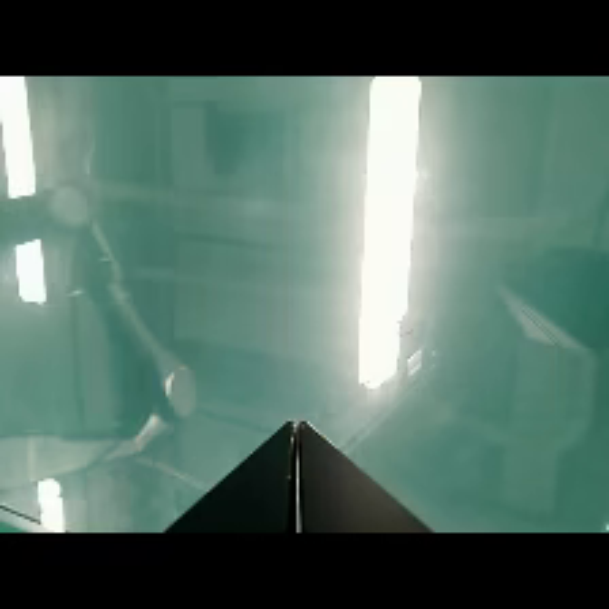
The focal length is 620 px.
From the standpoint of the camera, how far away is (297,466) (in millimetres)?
153

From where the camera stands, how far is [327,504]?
0.385ft

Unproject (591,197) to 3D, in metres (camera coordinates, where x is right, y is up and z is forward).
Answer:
(0.117, 0.051, 0.224)

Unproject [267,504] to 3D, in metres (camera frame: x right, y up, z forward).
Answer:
(0.001, -0.032, 0.119)

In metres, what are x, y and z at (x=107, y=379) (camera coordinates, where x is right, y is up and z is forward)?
(-0.093, -0.024, 0.371)

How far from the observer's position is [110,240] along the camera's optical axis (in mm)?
341

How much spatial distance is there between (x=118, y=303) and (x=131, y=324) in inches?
0.57

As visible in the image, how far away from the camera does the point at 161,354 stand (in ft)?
1.133

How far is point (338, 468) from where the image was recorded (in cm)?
13.3

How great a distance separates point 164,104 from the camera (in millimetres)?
300

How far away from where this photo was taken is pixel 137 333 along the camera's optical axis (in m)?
0.350

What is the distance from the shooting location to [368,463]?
300 mm

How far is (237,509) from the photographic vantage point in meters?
0.116
